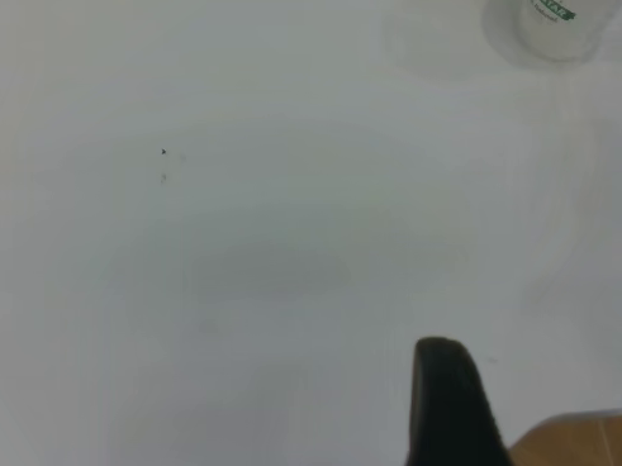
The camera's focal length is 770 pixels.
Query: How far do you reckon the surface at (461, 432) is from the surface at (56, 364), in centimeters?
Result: Roughly 43.2 centimeters
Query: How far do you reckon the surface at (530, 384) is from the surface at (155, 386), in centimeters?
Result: Roughly 23.0 centimeters
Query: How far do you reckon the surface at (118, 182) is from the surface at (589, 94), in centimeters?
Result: Roughly 34.4 centimeters
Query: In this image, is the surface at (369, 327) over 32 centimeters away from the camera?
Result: Yep
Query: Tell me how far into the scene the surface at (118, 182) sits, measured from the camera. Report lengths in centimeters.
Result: Roughly 54.0 centimeters
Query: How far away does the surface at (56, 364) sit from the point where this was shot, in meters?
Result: Roughly 0.487 meters
